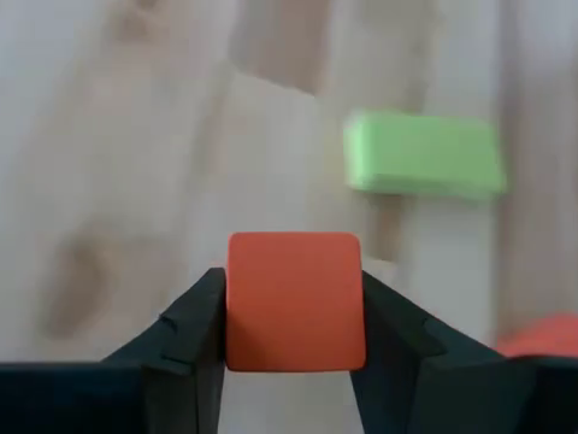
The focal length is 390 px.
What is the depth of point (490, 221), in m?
0.165
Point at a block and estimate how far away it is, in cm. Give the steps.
Location: (293, 271)
Opposite edges: (295, 233), (295, 371)
Size in the image = 371 − 233 = 138 px
Physical size ≈ 2.9 cm
Distance = focal length × physical size / size in the image = 390 × 2.9 / 138 = 8.2 cm
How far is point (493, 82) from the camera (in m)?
0.187
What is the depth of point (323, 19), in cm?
17.7
